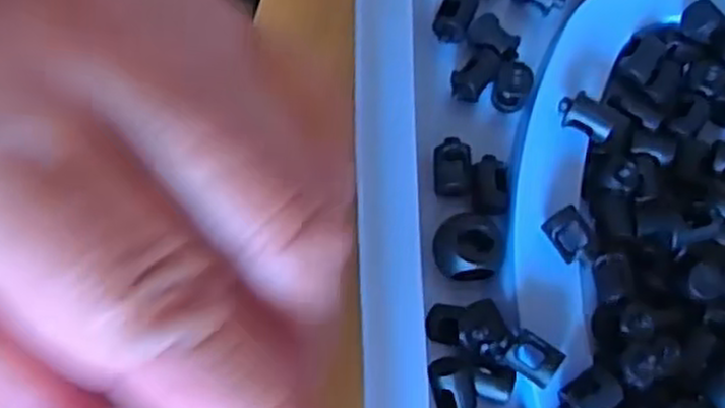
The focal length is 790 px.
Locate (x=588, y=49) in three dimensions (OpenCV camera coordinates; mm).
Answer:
(62, -42, 219)

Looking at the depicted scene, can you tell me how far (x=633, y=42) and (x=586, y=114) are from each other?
30mm

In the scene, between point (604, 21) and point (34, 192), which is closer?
point (34, 192)

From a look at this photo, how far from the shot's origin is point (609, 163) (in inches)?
8.15

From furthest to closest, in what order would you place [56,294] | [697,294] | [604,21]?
[604,21] → [697,294] → [56,294]

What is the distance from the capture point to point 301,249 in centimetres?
10.7

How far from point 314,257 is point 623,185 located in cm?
12.1

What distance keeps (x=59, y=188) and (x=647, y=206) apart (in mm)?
156

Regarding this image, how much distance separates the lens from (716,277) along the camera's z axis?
0.19 m

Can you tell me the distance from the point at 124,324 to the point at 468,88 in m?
0.14

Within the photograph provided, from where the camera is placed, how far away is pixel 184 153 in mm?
105

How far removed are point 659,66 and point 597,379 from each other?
0.09m

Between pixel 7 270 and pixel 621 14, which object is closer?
pixel 7 270

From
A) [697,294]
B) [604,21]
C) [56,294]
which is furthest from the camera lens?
[604,21]

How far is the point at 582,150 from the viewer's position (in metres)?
0.21

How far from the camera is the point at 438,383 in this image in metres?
0.18

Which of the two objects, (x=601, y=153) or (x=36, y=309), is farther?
(x=601, y=153)

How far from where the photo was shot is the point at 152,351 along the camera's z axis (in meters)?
0.10

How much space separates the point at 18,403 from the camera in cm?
11.4

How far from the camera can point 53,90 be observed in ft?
0.34

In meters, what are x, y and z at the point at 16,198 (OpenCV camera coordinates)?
(-0.042, -0.001, 0.096)

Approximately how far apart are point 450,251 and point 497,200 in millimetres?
19

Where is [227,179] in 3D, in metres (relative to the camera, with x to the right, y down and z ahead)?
(-0.018, -0.003, 0.105)
